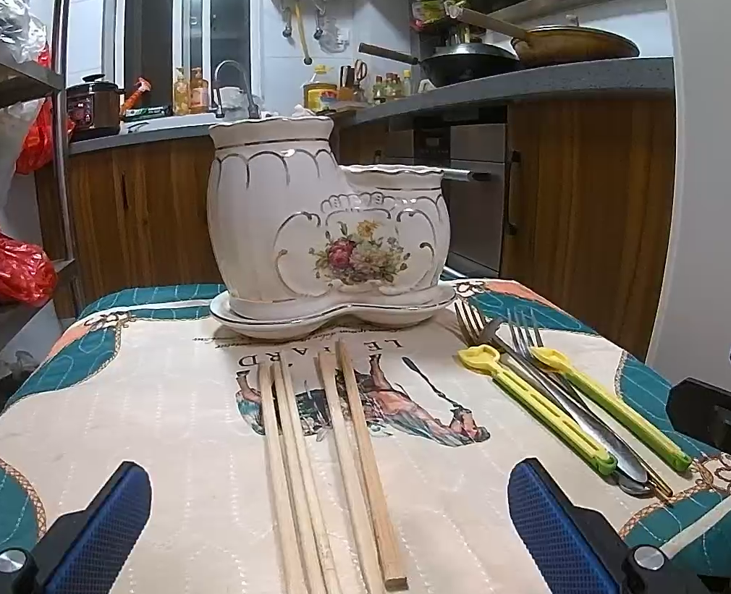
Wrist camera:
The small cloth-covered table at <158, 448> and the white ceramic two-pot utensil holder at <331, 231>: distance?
roughly 16.9 centimeters
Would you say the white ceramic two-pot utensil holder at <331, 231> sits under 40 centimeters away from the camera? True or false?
true
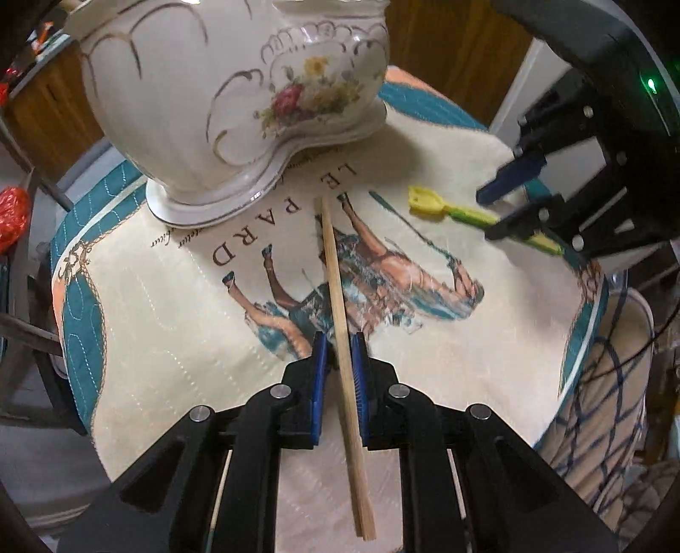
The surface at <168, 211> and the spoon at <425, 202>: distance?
roughly 16.0 centimeters
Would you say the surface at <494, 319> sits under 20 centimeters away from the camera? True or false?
true
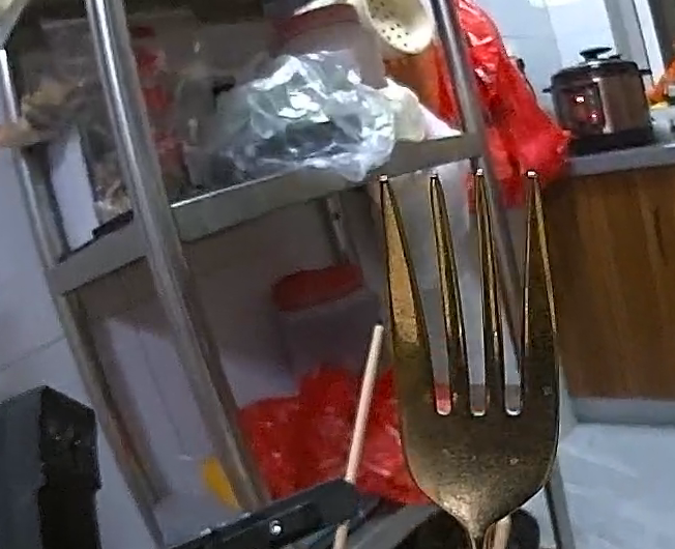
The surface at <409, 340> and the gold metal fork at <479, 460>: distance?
roughly 2.8 centimeters
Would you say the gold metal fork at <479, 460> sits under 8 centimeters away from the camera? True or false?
false
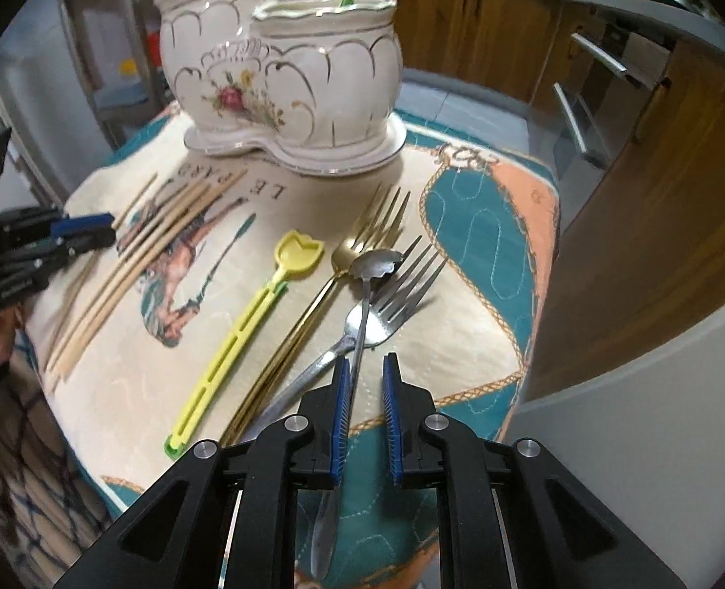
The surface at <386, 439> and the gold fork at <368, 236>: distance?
roughly 11.0 centimeters
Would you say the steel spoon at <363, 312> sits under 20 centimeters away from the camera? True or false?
true
